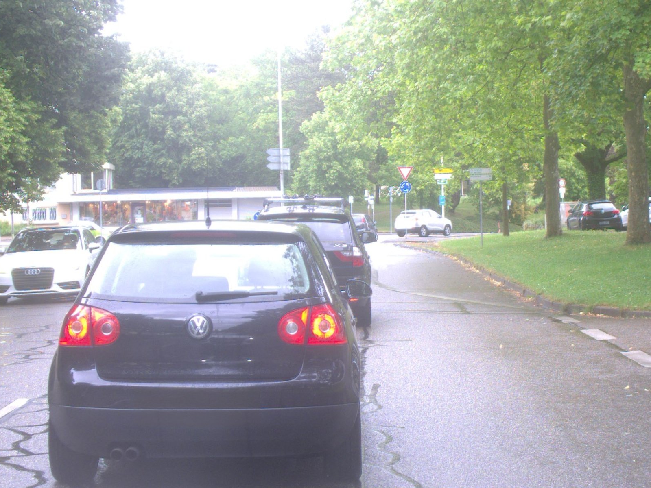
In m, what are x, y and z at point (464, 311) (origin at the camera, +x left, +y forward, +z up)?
(-2.20, 22.02, -1.06)

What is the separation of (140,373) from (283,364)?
733mm

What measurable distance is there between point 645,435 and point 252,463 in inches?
145

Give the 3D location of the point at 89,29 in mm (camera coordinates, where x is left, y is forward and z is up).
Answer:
(4479, 26457, 4044)

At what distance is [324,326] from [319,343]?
0.30ft

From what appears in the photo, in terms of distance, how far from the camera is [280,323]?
7143 mm

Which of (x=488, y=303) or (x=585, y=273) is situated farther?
(x=585, y=273)

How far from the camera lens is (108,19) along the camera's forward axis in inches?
1040

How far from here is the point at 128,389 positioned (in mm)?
7136

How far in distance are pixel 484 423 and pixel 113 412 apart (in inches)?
149

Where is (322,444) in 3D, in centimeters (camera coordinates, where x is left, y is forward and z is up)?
(1, 716, -102)

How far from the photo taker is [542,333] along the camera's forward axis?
17750mm

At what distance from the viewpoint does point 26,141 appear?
52.3 m

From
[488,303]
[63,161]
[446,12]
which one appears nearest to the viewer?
[488,303]

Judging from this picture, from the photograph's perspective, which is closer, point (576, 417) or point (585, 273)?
point (576, 417)

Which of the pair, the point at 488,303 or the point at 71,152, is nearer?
the point at 488,303

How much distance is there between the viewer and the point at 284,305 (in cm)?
720

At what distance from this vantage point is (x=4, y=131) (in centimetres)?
4862

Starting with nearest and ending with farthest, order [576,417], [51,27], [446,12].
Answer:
[576,417]
[51,27]
[446,12]

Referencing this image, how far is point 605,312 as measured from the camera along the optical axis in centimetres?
2122

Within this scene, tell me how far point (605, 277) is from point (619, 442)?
17.6 m

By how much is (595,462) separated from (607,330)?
981 cm

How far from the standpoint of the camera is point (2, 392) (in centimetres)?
1194
